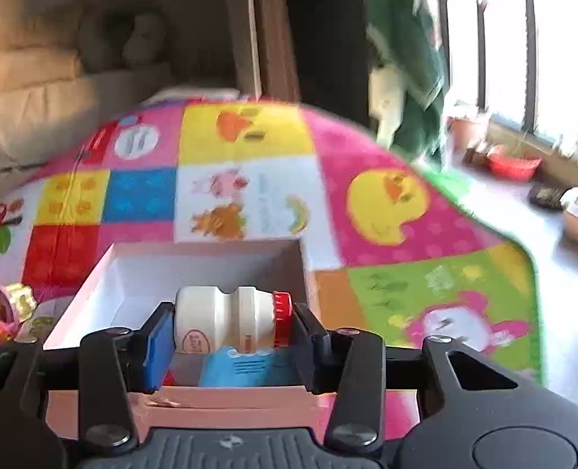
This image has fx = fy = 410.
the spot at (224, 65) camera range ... 1.28 m
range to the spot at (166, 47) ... 1.29 m
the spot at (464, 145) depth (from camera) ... 2.55 m
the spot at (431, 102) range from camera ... 1.41 m
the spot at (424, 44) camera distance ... 1.33 m
